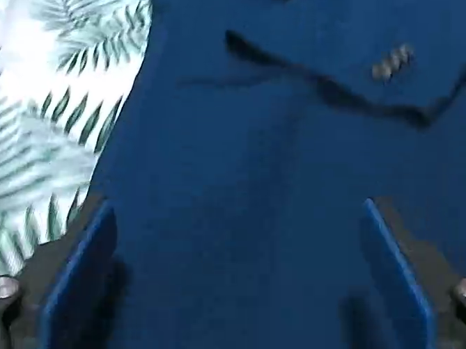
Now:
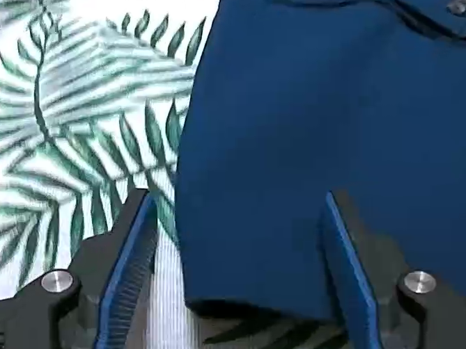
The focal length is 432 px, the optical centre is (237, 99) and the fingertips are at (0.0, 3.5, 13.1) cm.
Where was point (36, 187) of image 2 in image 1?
out of view
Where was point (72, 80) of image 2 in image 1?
out of view
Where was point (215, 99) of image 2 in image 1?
[116, 192]
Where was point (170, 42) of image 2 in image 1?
[84, 126]
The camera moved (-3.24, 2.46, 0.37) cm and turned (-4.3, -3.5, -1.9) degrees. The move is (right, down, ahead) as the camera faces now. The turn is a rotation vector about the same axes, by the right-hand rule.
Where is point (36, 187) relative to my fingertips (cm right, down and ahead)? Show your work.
In image 1: out of view, so can't triangulate
Estimated depth ≈ 13.7 cm
Right of the camera ≈ -7.0 cm
Down from the camera ≈ 3.1 cm
From the fingertips = (right, down, depth) - fingertips = (-7.0, 3.1, 13.7) - (0.0, 3.5, 13.1) = (-7.0, -0.4, 0.6) cm
Between the fingers? no
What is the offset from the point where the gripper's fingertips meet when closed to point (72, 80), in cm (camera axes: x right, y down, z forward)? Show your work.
In image 1: out of view, so can't triangulate
Estimated depth ≈ 18.2 cm
Right of the camera ≈ -7.3 cm
Down from the camera ≈ -0.9 cm
From the fingertips = (right, down, depth) - fingertips = (-7.3, -0.9, 18.2) - (0.0, 3.5, 13.1) = (-7.3, -4.4, 5.1) cm
Between the fingers? no
